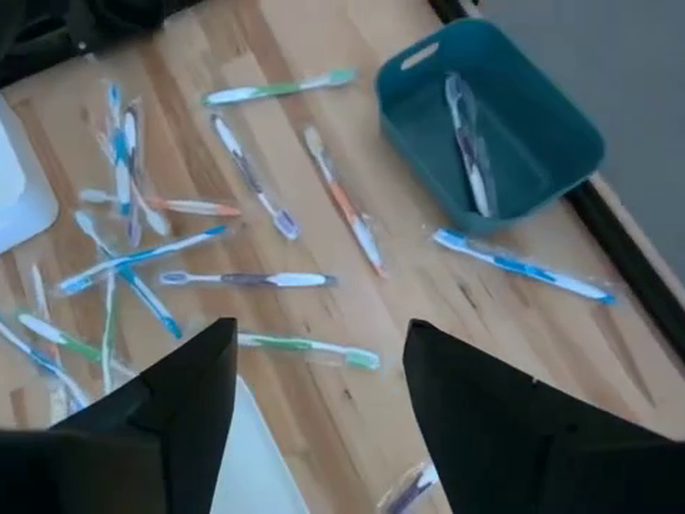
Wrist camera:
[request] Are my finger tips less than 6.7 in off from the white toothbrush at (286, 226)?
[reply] No.
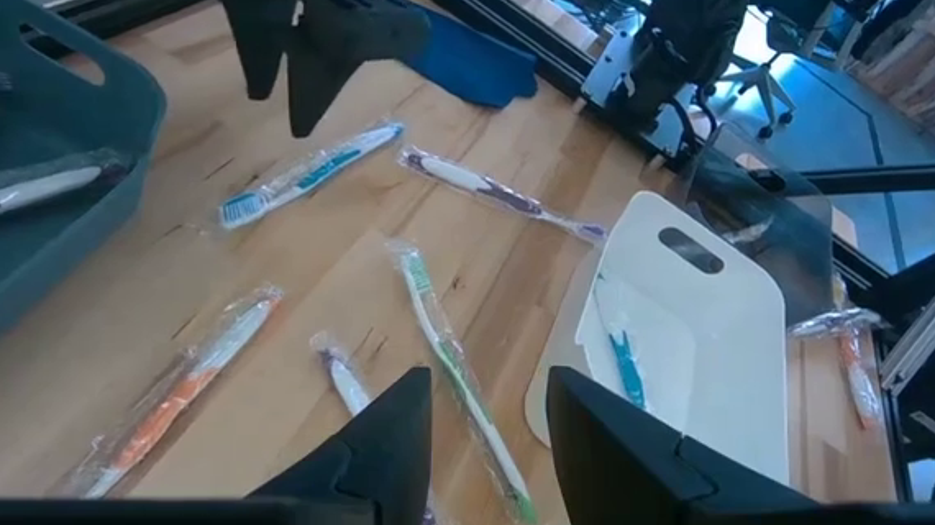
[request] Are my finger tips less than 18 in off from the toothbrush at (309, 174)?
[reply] Yes.
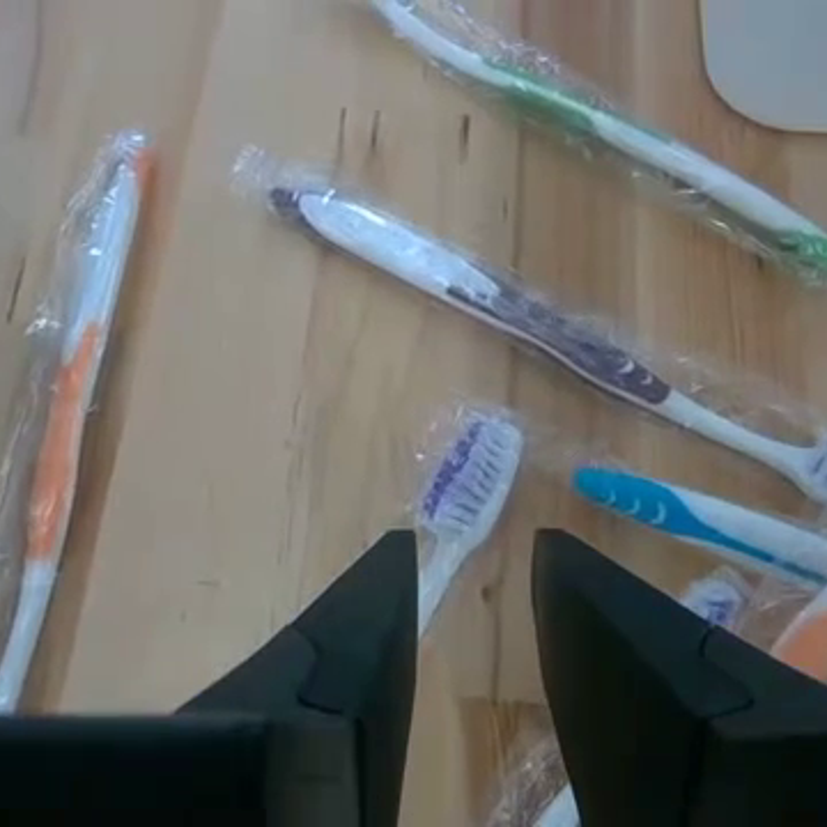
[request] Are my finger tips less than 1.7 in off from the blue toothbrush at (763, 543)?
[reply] No.
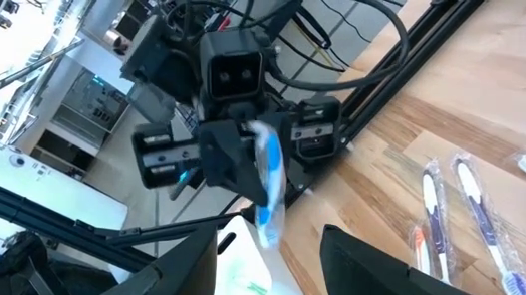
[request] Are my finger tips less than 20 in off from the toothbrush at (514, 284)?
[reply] Yes.
